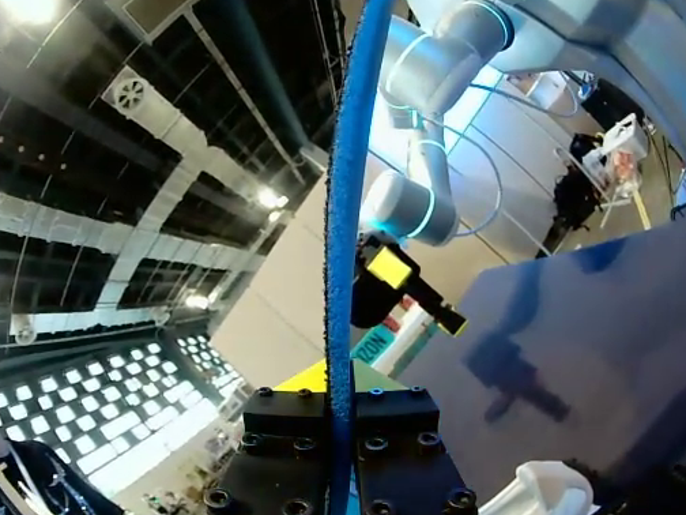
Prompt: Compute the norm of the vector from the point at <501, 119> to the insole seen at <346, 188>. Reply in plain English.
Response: Straight-line distance, the point at <501, 119> to the insole seen at <346, 188>: 2781 millimeters.

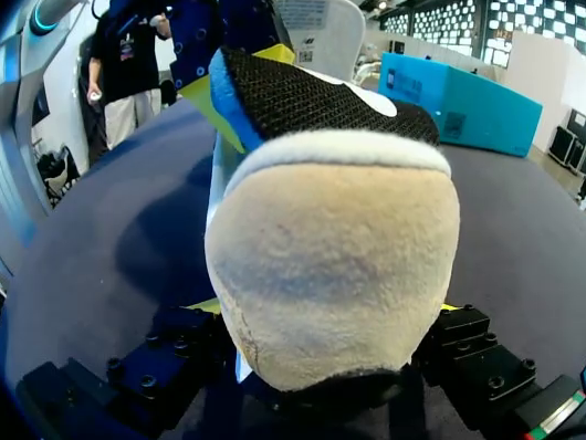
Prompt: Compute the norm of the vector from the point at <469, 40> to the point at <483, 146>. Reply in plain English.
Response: Straight-line distance, the point at <469, 40> to the point at <483, 146>: 7282 millimeters.

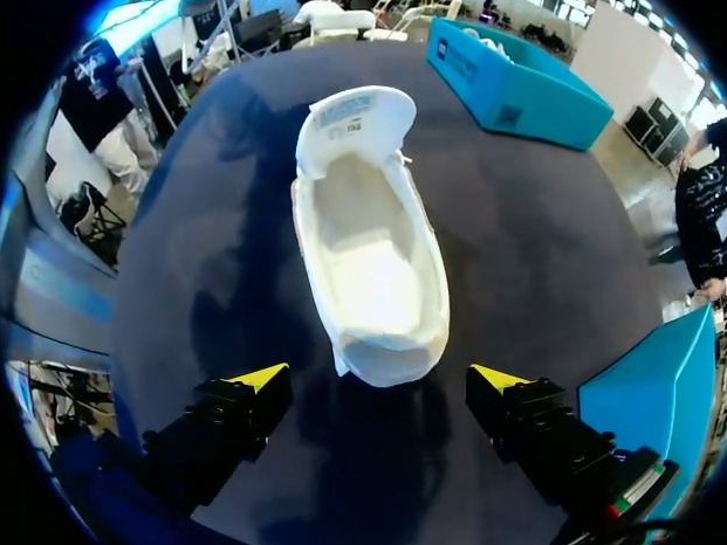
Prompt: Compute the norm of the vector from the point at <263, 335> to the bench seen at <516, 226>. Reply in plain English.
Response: Straight-line distance, the point at <263, 335> to the bench seen at <516, 226>: 312 millimeters.

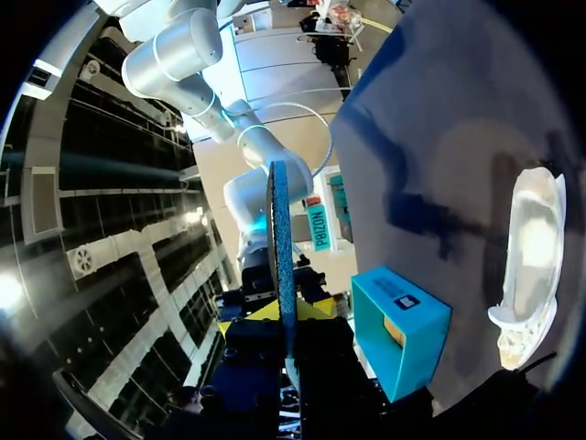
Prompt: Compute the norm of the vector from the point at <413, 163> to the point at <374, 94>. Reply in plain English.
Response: Straight-line distance, the point at <413, 163> to the point at <374, 94>: 234 millimeters.

